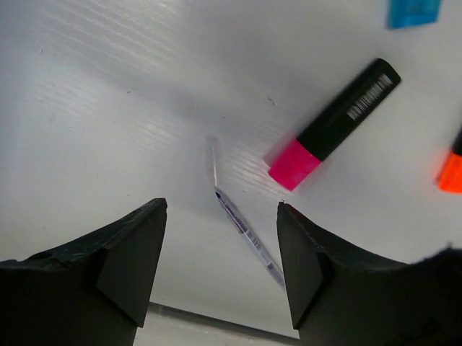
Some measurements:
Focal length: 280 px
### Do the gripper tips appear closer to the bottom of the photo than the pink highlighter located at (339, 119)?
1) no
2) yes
2) yes

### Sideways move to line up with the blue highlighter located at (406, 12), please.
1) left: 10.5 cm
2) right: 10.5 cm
2) right: 10.5 cm

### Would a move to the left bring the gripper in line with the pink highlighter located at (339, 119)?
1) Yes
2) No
2) No

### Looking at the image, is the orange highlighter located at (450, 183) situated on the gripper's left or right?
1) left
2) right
2) right

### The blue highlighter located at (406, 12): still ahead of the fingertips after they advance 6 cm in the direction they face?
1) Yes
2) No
1) Yes

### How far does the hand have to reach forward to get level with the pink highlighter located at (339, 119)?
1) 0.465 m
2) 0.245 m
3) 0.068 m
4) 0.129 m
3) 0.068 m

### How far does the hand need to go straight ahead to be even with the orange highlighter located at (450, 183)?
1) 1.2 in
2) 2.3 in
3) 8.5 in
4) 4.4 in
2) 2.3 in

